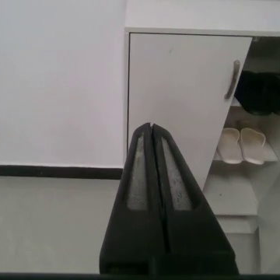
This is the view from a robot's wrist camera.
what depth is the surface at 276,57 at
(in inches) 32.2 inches.
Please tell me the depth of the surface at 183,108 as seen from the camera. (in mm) 605 millimetres.
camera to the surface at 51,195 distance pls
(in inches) 42.6 inches.
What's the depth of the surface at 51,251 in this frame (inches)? 36.1 inches.
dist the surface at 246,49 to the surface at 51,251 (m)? 0.892 metres.
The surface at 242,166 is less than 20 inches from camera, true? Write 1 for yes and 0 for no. 0
